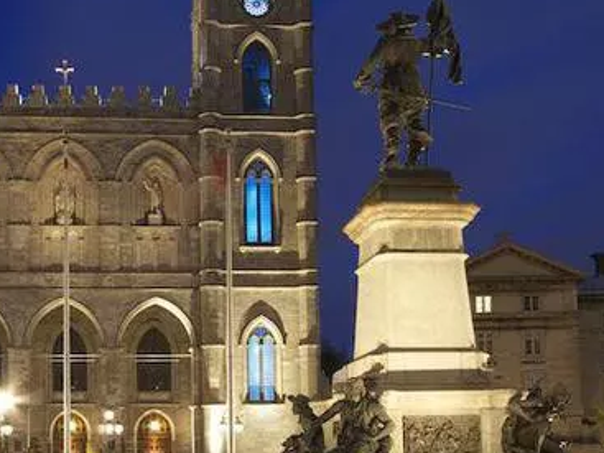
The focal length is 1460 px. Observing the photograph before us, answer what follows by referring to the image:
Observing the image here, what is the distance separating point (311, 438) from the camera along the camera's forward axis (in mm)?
15464

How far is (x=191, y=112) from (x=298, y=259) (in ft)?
27.0

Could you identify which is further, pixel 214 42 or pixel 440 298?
pixel 214 42

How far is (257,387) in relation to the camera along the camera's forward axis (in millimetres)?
62863

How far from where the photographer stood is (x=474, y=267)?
6646 cm

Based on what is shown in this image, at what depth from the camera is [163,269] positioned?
63812 millimetres

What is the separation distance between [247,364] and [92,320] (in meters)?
6.97

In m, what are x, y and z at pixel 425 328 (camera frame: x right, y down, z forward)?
(1.28, 1.06, 15.20)

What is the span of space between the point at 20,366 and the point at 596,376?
26419 mm

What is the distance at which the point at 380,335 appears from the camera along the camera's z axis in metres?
15.4

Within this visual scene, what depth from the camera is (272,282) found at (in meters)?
63.3

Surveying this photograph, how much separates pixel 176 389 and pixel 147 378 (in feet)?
4.80

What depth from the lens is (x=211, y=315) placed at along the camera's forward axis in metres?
62.5

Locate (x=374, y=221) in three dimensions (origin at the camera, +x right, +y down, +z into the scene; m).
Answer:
(0.78, -0.05, 15.63)

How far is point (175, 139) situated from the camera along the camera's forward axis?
64815mm

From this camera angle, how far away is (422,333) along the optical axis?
15.2 meters

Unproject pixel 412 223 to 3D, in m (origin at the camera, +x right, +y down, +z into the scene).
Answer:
(1.17, -0.04, 15.45)

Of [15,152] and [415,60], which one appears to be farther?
[15,152]

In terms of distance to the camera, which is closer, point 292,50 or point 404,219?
point 404,219

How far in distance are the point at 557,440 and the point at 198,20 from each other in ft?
182

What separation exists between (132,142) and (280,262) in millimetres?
8496
